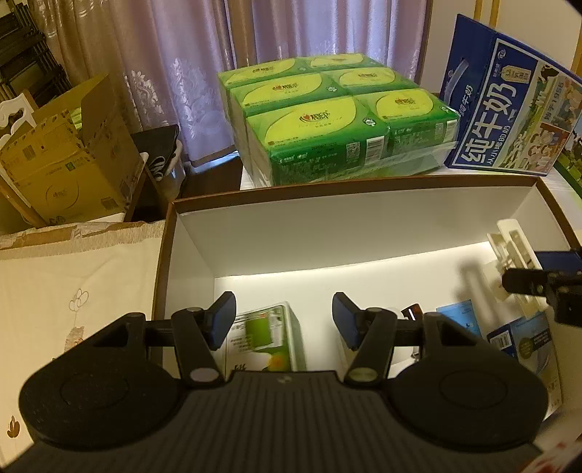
What's the depth to the clip at pixel (509,247)?
I'd estimate 16.1 cm.

Estimate how far the brown cardboard box at pixel (66,160) lies from the pale curtains at pixel (189,55) in the physical scene.
Roughly 78.5 cm in a straight line.

How far does the camera sit from the pale curtains at pixel (189,55)?
About 101.6 cm.

distance camera the brown cardboard box at pixel (66,160)
Maybe 56.6 cm.

Can you tell how far the green-labelled carton at pixel (266,335) is from the camera?
Roughly 18.1 cm from the viewpoint.

What's the distance from my viewpoint to the spot at (170,250)?
Depth: 15.9 cm.

dist the green-labelled carton at pixel (266,335) to the clip at pixel (509,247)?
Best guess: 20.4 cm.

Work out how far the spot at (276,251) is from the spot at (259,285).
Close to 4.9 cm.

